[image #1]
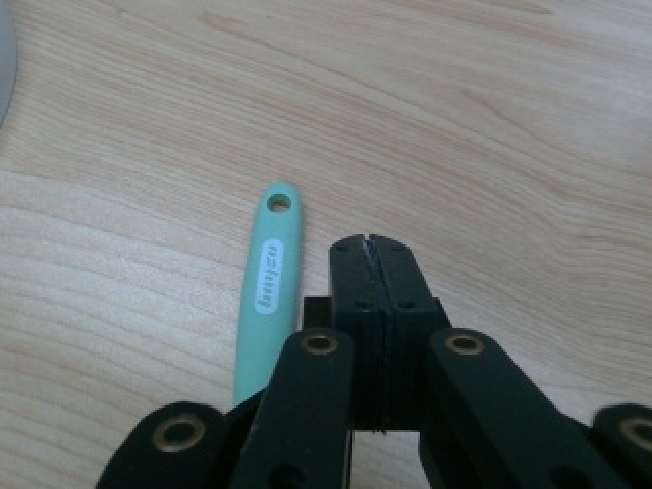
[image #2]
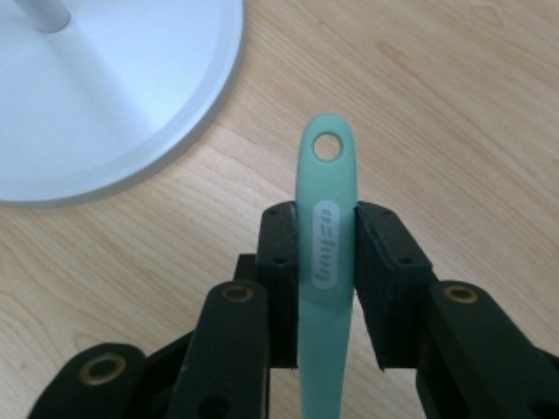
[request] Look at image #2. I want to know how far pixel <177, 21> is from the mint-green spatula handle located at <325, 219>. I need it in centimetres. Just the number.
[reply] 16.8
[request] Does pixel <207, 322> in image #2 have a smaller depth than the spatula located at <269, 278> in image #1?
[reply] yes
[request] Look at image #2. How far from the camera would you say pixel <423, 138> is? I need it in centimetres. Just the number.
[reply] 20.3
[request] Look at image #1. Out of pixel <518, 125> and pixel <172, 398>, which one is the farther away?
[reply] pixel <518, 125>
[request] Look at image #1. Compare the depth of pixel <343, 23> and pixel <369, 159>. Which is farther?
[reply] pixel <343, 23>
